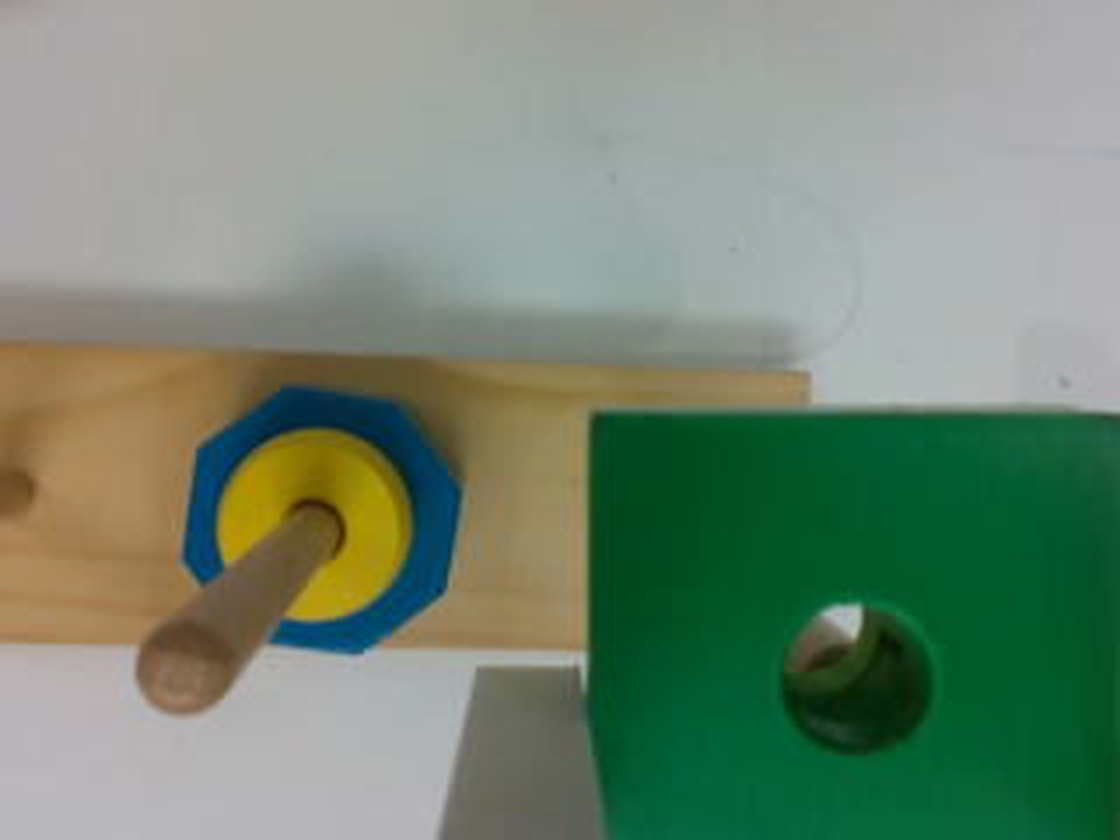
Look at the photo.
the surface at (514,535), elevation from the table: 0.02 metres
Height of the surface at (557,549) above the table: 0.02 metres
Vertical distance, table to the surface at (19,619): 0.02 metres
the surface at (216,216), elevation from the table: 0.00 metres
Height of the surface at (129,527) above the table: 0.02 metres
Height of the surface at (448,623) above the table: 0.02 metres
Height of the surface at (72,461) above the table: 0.02 metres
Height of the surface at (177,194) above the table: 0.00 metres
